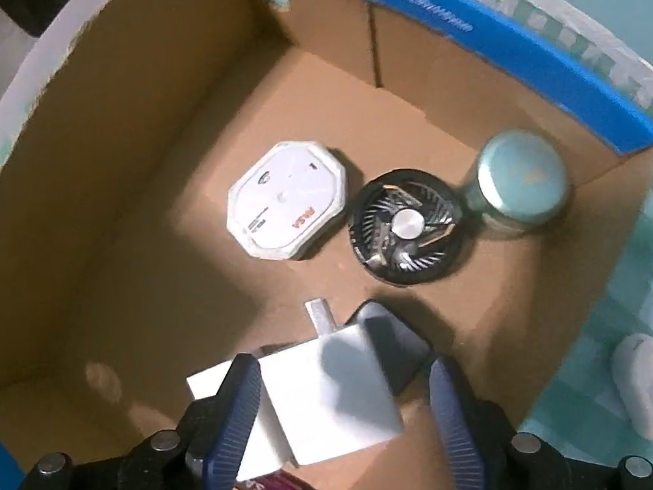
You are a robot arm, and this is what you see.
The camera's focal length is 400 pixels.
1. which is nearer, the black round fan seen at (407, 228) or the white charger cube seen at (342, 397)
white charger cube
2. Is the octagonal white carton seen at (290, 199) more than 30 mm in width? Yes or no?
yes
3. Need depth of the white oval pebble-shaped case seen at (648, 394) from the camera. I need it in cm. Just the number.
17.5
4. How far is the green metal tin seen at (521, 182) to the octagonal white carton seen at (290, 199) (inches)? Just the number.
4.5
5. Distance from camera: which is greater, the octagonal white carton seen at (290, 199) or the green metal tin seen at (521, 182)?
octagonal white carton
